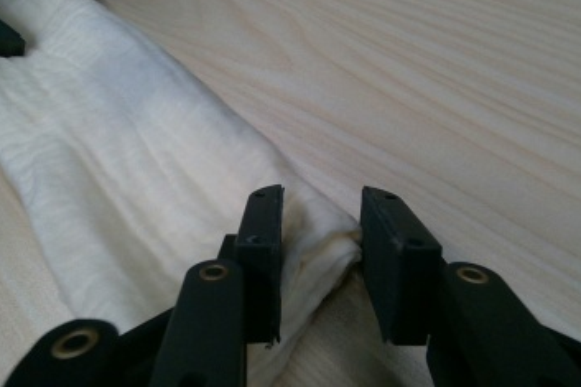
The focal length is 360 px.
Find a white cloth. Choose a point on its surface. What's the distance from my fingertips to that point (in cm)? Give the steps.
Where the fingertips would meet: at (314, 210), depth ≈ 11.2 cm
White cloth: at (134, 162), depth ≈ 12.8 cm
Ahead = object depth - fingertip depth = 12.8 - 11.2 = 1.6 cm
Right of the fingertips ≈ -6.3 cm
Down from the fingertips ≈ -1.6 cm
Distance = √(ahead² + right² + down²) = √(1.6² + (-6.3)² + (-1.6)²) = 6.7 cm
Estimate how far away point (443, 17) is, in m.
0.16
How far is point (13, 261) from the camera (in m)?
0.12
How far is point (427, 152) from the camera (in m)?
0.13
